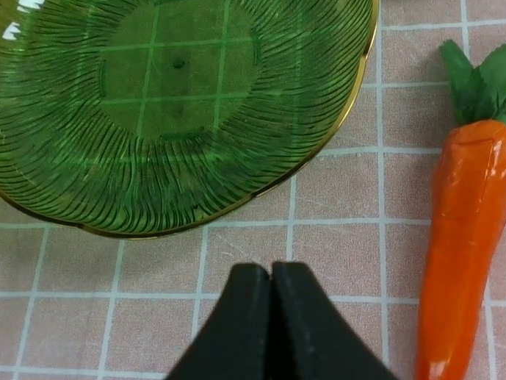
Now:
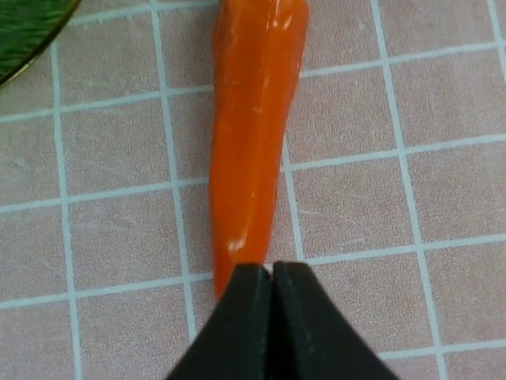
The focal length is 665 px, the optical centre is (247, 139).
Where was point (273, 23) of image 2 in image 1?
[491, 172]
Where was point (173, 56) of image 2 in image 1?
[393, 191]
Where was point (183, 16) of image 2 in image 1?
[404, 160]
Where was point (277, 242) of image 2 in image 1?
[473, 369]
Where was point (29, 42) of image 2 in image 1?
[281, 165]
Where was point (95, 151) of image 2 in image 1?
[317, 260]
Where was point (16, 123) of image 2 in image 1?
[256, 228]
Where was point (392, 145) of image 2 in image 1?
out of view
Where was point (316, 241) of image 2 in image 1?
out of view
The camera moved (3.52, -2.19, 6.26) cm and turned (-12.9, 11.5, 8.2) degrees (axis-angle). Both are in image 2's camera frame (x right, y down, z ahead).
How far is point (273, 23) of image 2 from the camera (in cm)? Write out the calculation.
In image 1: (491, 172)
Lens distortion: small
Without the rotation = (491, 172) rotated by (12.9, -11.5, -8.2) degrees = (343, -2)
Disparity in x = 343 − 273 = 70 px
Pixels from centre = 343 − 247 = 96 px
Depth = (focal length × move right − pixels from centre × move ahead) ÷ disparity = (665 × 3.52 − 96 × 6.26) ÷ 70 = (2340.8 − 600.96) ÷ 70 = 1739.84 ÷ 70 = 24.9 cm
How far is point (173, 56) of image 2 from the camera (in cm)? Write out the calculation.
In image 1: (393, 191)
Lens distortion: small
Without the rotation = (393, 191) rotated by (12.9, -11.5, -8.2) degrees = (253, 29)
Disparity in x = 253 − 173 = 80 px
Pixels from centre = 253 − 247 = 6 px
Depth = (focal length × move right − pixels from centre × move ahead) ÷ disparity = (665 × 3.52 − 6 × 6.26) ÷ 80 = (2340.8 − 37.56) ÷ 80 = 2303.24 ÷ 80 = 28.8 cm
